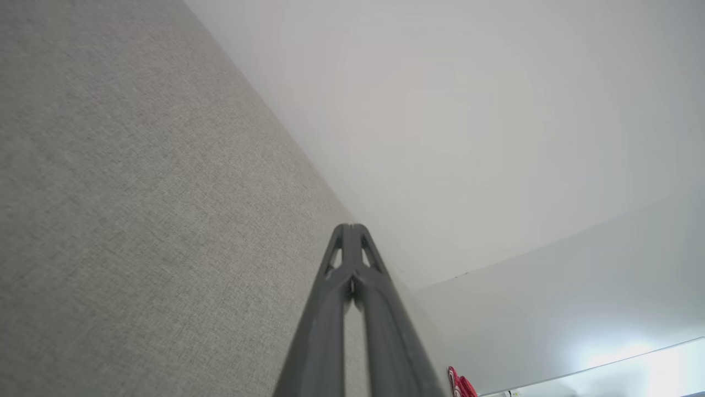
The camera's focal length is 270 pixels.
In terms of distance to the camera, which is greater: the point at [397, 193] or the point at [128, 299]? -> the point at [397, 193]
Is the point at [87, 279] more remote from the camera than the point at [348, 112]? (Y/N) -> N
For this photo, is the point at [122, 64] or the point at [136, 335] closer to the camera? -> the point at [136, 335]
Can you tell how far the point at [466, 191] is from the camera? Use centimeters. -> roughly 60.3 cm
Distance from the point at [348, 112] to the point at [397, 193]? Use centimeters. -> roughly 21.9 cm
